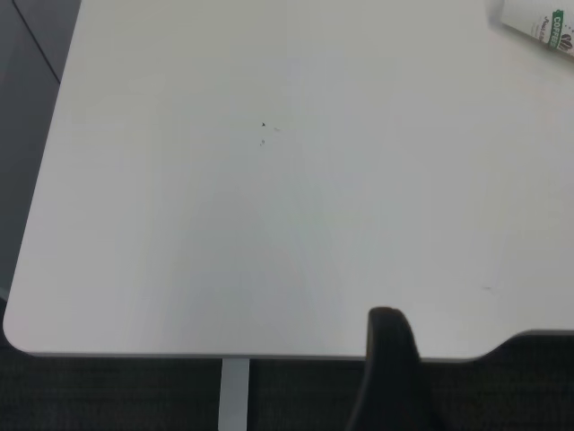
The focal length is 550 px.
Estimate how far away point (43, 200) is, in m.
0.523
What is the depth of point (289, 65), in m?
0.590
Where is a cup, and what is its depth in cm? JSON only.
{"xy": [543, 22], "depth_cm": 56.9}
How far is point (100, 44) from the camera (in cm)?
60.2
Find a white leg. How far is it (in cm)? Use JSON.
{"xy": [236, 395], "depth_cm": 120.6}
